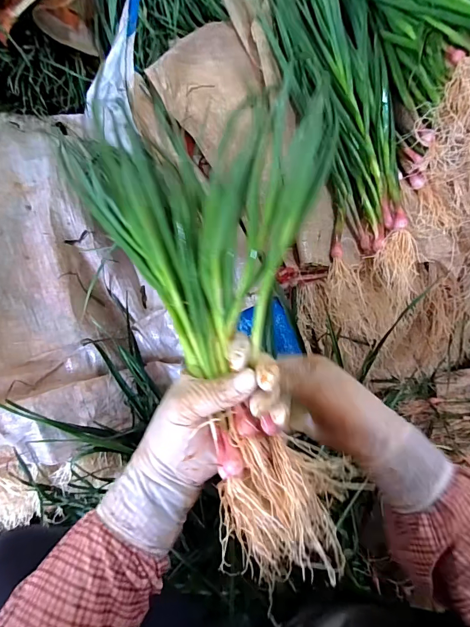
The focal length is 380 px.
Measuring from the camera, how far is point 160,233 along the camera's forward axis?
0.335 meters

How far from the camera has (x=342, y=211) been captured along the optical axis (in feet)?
1.570

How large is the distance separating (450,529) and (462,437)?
52.6cm

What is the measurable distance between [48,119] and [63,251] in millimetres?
277

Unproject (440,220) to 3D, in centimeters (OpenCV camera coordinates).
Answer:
(25.9, -11.6, 47.5)

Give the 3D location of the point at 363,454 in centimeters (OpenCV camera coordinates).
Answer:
(11.5, 12.7, 33.2)

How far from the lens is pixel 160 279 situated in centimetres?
32.5

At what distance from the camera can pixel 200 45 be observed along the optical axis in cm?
56.5

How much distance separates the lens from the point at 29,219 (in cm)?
54.2

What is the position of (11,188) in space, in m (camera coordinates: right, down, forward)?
(-0.334, -0.185, 0.567)

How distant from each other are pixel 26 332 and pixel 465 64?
0.609 meters

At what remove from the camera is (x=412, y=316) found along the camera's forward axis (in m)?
0.540

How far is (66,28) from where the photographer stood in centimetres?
71.9

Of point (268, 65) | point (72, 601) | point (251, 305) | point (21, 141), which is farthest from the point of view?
point (21, 141)

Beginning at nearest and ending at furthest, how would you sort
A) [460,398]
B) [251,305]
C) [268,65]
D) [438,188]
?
[251,305] < [438,188] < [268,65] < [460,398]

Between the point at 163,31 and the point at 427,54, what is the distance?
427mm

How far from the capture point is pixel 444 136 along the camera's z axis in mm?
464

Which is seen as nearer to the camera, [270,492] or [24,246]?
[270,492]

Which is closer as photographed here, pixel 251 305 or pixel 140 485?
pixel 140 485

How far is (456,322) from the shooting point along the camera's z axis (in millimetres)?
557

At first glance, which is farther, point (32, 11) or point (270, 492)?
point (32, 11)

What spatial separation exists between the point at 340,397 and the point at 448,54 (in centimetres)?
44.1

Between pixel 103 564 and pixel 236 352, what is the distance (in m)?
0.178
